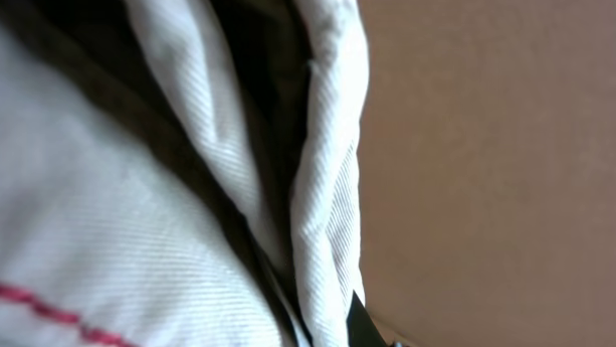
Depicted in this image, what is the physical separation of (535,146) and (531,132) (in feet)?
0.051

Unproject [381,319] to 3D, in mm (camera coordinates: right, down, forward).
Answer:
(178, 353, 781)

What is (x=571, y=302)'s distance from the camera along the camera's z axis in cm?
39.6

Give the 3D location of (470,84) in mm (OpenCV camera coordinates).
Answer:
(97, -52, 191)

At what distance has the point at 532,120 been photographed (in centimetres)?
19.8

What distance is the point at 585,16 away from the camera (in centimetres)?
14.3

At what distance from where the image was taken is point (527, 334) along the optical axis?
20.93 inches

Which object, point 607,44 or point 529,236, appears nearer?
point 607,44

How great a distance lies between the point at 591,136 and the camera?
194mm

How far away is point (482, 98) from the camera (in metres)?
0.196

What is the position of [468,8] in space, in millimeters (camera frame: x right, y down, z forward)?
(78, -80, 155)

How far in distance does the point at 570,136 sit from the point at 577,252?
17.6cm

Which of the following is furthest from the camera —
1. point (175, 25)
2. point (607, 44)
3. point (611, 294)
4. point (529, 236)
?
point (611, 294)

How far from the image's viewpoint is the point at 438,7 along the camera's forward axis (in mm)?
160

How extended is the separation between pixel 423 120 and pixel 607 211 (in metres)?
0.168

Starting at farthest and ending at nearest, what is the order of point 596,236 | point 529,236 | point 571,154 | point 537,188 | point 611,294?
point 611,294
point 529,236
point 596,236
point 537,188
point 571,154

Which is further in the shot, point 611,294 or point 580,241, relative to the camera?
point 611,294

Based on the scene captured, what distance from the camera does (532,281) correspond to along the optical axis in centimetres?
38.2

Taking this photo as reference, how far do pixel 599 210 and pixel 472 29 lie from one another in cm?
19.6

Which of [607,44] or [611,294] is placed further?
[611,294]

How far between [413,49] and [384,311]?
2.124ft

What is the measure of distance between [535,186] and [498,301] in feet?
0.980

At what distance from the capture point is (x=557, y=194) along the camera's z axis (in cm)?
24.6
